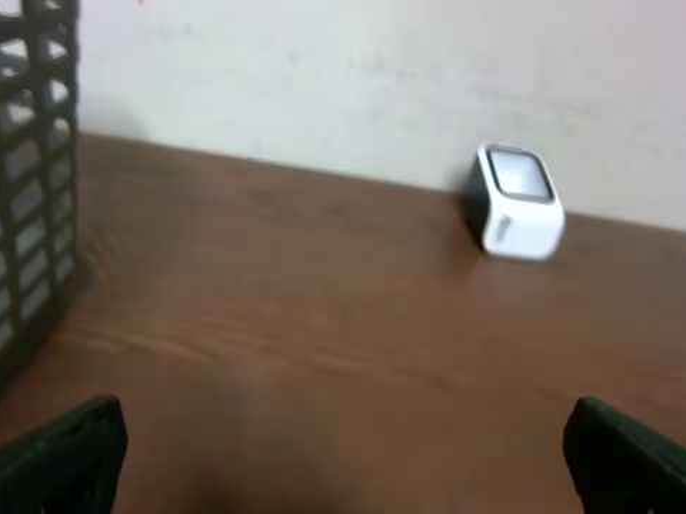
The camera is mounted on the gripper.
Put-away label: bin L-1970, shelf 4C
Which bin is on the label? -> Bin L-1970
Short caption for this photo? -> Small white cube near a pale wall
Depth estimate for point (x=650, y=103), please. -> The estimated depth of point (x=650, y=103) from the camera is 59.2 cm.
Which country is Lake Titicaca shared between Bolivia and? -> Lake Titicaca is shared between Bolivia and Peru.
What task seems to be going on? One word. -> Unclear
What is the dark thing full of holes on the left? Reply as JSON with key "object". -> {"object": "lattice-sided basket or crate"}
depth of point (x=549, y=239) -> From where the picture was taken, point (x=549, y=239) is about 51.6 cm away.
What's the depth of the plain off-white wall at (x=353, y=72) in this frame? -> The z-distance from the camera to the plain off-white wall at (x=353, y=72) is 56.2 cm.
